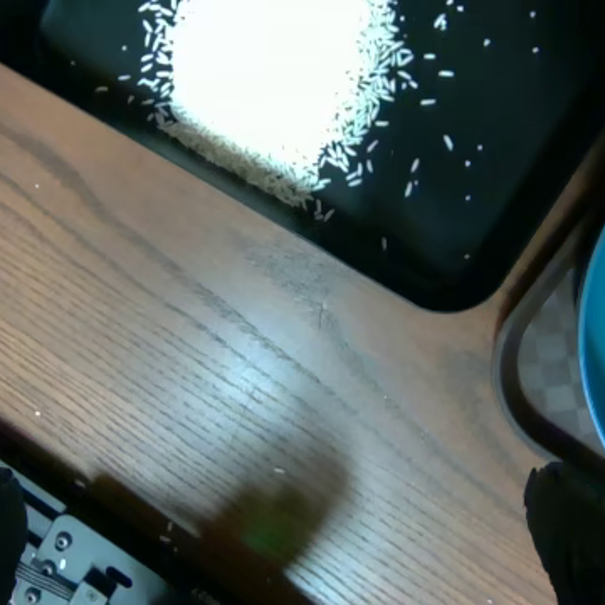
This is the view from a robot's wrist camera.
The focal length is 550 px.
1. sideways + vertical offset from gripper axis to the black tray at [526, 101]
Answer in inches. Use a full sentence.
The in-plane displacement from the gripper axis to the black tray at [526, 101] amounts to 4.5 inches to the right and 1.8 inches up.
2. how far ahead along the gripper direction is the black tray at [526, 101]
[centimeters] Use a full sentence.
The forward offset of the black tray at [526, 101] from the gripper's fingertips along the tool axis is 18.7 centimeters.
